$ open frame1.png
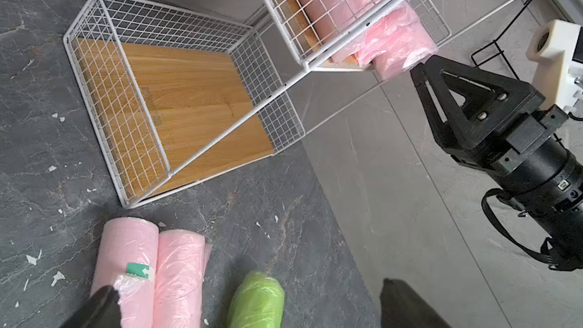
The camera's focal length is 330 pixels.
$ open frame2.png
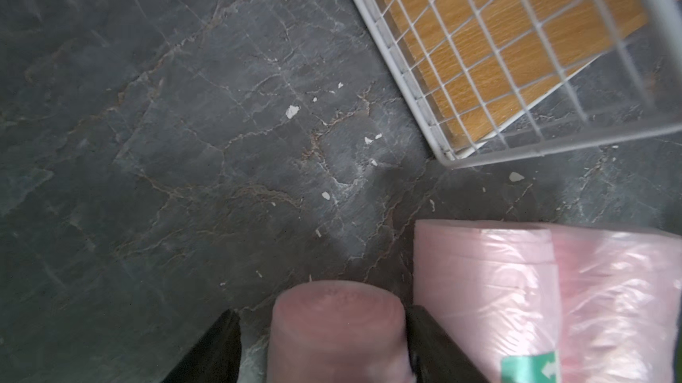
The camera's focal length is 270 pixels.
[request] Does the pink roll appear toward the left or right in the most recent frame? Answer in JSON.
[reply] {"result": "right"}
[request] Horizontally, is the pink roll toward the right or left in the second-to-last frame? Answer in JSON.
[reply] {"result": "left"}
